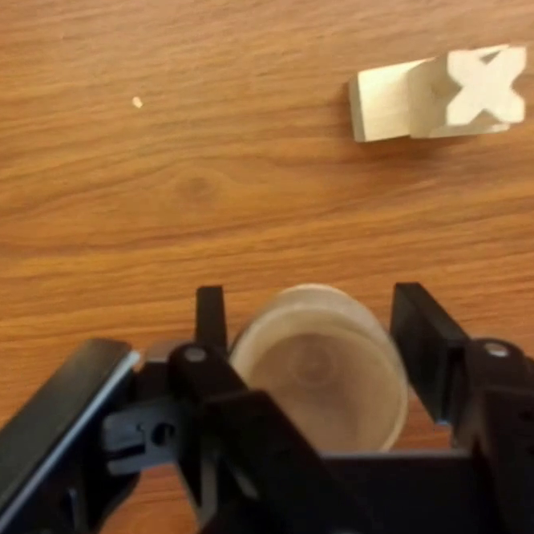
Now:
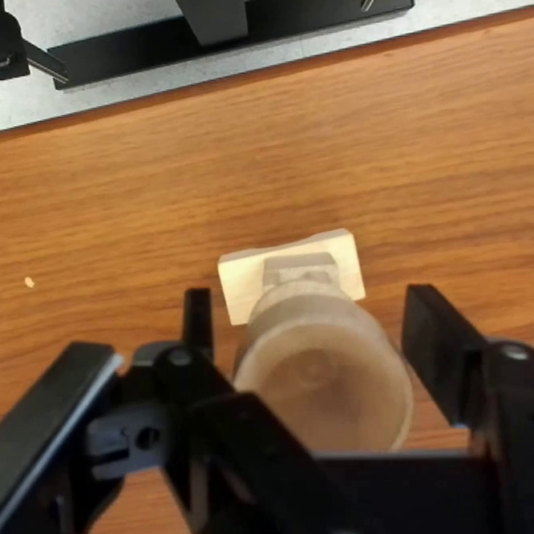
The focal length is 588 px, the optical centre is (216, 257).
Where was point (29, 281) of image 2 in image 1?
[137, 101]
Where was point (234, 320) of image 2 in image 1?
[366, 135]
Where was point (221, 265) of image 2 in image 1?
[361, 74]
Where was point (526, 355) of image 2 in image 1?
on the gripper
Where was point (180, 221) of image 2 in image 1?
[306, 41]
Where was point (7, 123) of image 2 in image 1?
hidden
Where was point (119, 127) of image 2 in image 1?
out of view
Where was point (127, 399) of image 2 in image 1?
on the gripper
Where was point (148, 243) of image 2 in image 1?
[270, 64]
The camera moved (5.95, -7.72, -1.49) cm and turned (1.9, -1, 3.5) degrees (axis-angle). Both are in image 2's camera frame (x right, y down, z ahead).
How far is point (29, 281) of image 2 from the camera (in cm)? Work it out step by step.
Same point in image 1: (137, 101)
Lens distortion: small
With the camera's turn undone = (137, 101) rotated by (-1.9, 1, -3.5) degrees = (139, 127)
Parallax in y = 127 − 281 = -154 px
Pixels from centre = 127 − 257 = -130 px
Depth = (focal length × move down − pixels from centre × move ahead) ÷ parallax = (588 × (-7.72) − (-130) × (-1.49)) ÷ (-154) = (-4539.36 − 193.7) ÷ (-154) = -4733.06 ÷ (-154) = 30.7 cm
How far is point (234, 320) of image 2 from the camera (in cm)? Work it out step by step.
Same point in image 1: (366, 135)
Lens distortion: small
With the camera's turn undone = (366, 135) rotated by (-1.9, 1, -3.5) degrees = (369, 145)
Parallax in y = 145 − 320 = -175 px
Pixels from centre = 145 − 257 = -112 px
Depth = (focal length × move down − pixels from centre × move ahead) ÷ parallax = (588 × (-7.72) − (-112) × (-1.49)) ÷ (-175) = (-4539.36 − 166.88) ÷ (-175) = -4706.24 ÷ (-175) = 26.9 cm
